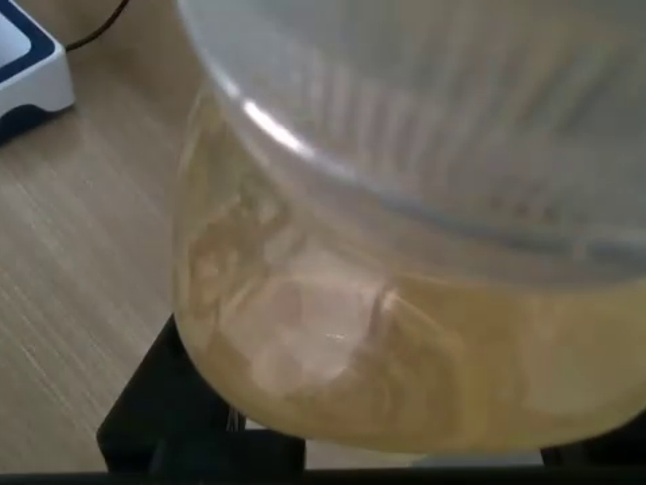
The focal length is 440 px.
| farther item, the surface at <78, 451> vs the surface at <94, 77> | The surface at <94, 77> |
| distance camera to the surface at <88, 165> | 38.7 cm |
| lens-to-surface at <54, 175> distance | 37.1 cm |
